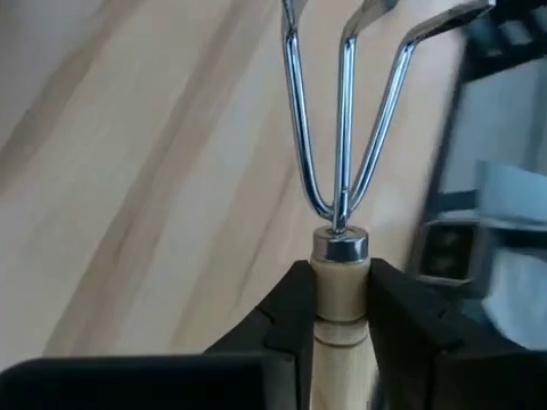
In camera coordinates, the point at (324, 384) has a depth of 10.1 cm.
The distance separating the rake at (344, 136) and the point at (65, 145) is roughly 12.2 cm.
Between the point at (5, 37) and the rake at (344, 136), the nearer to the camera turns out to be the rake at (344, 136).
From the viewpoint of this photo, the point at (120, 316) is 16.0 cm away.
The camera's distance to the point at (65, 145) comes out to 15.6 cm.
